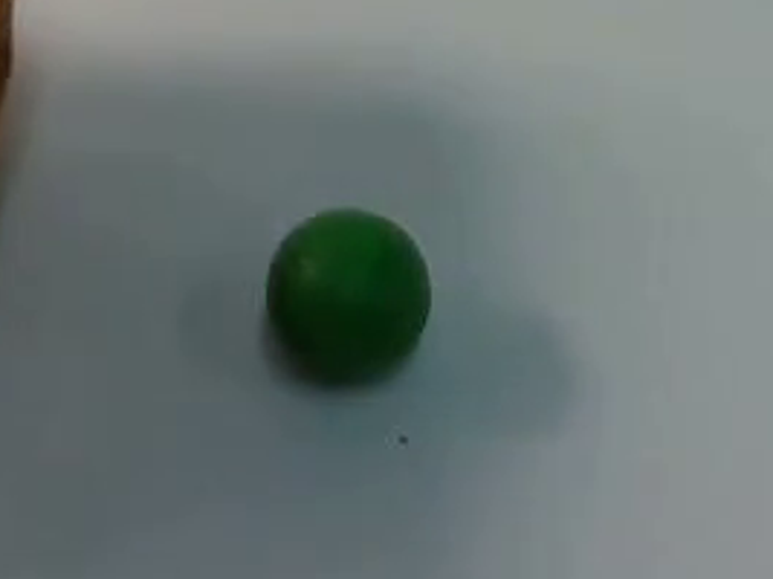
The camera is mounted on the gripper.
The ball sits 17.7 in from the camera.
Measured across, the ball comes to 1.7 in.
